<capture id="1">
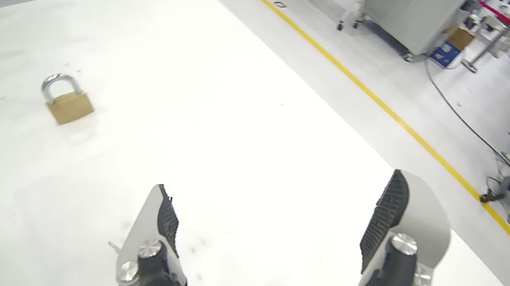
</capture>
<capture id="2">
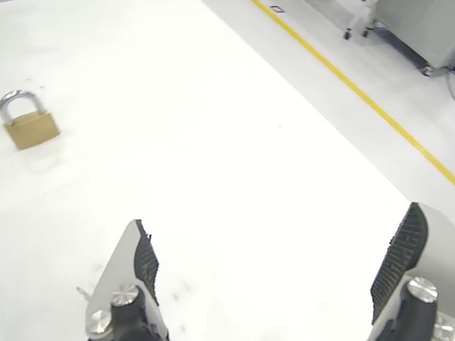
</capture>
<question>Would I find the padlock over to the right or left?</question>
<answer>Left</answer>
